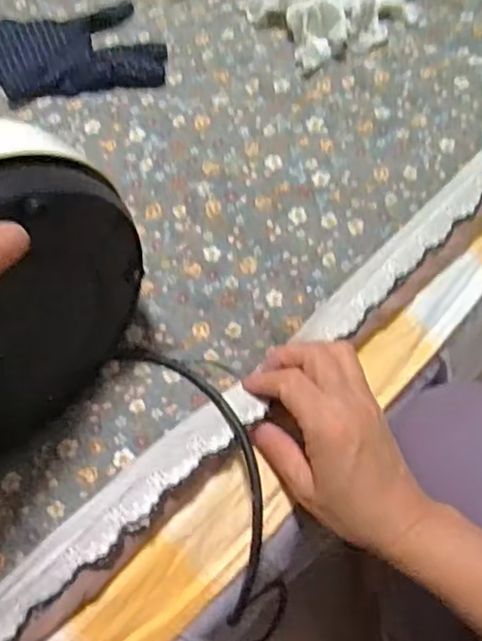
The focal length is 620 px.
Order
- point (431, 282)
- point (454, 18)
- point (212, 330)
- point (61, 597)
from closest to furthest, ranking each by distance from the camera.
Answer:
point (61, 597) < point (212, 330) < point (431, 282) < point (454, 18)

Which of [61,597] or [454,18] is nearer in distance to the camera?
[61,597]

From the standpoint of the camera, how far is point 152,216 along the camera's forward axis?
42.7 centimetres

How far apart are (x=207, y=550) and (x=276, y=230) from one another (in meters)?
0.214

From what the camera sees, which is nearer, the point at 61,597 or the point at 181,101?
the point at 61,597

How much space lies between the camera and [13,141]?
279 millimetres

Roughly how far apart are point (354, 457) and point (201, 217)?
0.187 meters

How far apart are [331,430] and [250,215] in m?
0.156

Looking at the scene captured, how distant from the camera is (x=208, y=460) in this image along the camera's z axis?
0.391 meters

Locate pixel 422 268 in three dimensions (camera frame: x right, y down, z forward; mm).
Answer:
(128, -38, 448)

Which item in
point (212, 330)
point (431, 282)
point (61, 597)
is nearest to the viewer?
point (61, 597)

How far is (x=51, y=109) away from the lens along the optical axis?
46.4 centimetres

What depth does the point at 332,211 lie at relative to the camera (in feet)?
1.437

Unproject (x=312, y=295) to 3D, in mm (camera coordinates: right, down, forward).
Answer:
(48, -18, 425)

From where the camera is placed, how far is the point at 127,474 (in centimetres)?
37.0

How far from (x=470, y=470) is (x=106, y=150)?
34.5cm

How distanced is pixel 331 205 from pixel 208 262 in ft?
0.317

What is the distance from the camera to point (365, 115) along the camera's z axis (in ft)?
1.518

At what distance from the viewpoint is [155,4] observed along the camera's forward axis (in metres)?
0.525

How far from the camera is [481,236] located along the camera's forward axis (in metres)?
0.473

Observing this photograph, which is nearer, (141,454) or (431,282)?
(141,454)

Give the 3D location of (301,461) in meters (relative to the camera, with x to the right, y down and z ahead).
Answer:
(0.037, 0.088, 0.398)

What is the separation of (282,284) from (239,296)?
3.2cm
